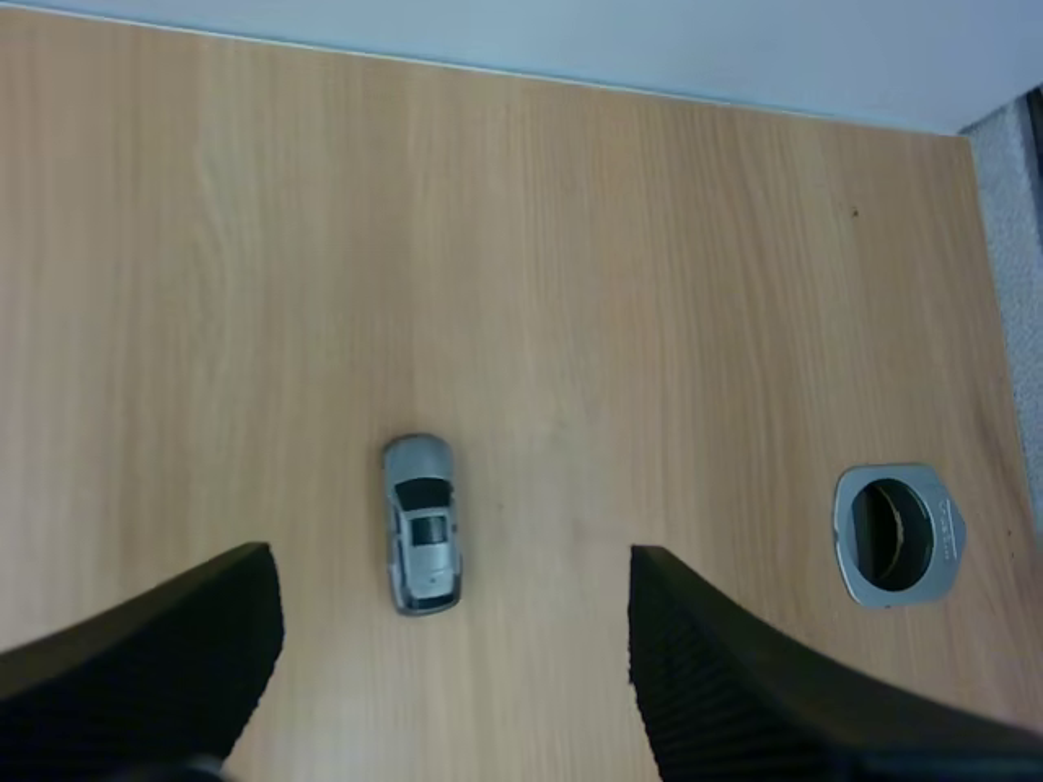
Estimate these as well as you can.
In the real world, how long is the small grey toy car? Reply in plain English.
The longest visible dimension of the small grey toy car is 6.5 cm.
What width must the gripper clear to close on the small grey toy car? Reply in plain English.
Measured across, the small grey toy car comes to 2.4 cm.
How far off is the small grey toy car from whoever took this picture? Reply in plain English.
The distance from the camera to the small grey toy car comes out to 22.9 cm.
